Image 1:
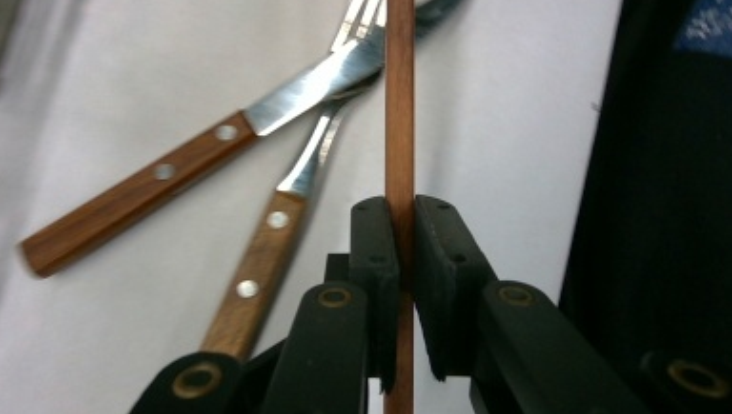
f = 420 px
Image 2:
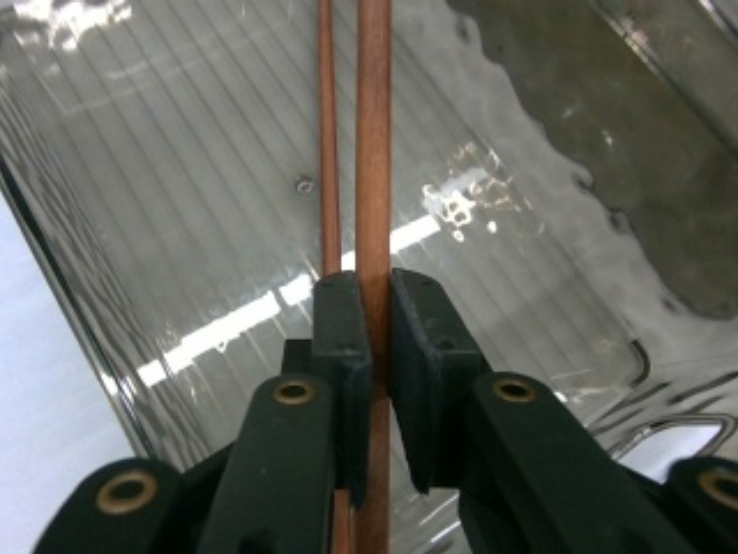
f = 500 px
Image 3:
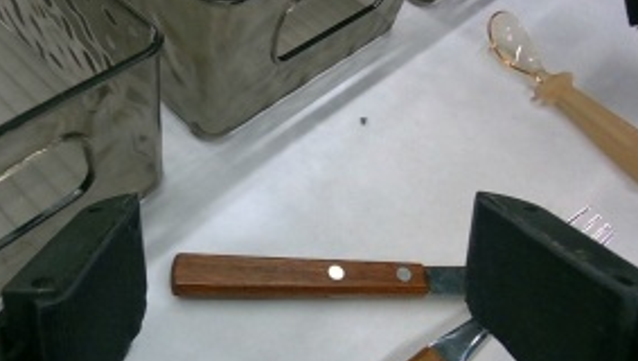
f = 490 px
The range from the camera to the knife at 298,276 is 0.185m.
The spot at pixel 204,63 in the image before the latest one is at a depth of 0.200m.
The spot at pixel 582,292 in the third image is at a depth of 0.075m.
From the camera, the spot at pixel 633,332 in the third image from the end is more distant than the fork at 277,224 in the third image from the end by 0.037m.
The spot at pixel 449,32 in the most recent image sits 0.315m from the camera.
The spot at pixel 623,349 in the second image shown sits 0.193m from the camera.
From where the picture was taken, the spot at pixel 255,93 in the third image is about 0.220m away.
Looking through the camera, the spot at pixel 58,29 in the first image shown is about 0.170m away.
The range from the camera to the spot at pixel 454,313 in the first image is 0.072m.
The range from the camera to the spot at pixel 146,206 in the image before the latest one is 0.177m.
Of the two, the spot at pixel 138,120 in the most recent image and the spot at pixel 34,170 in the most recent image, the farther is the spot at pixel 34,170 in the most recent image.
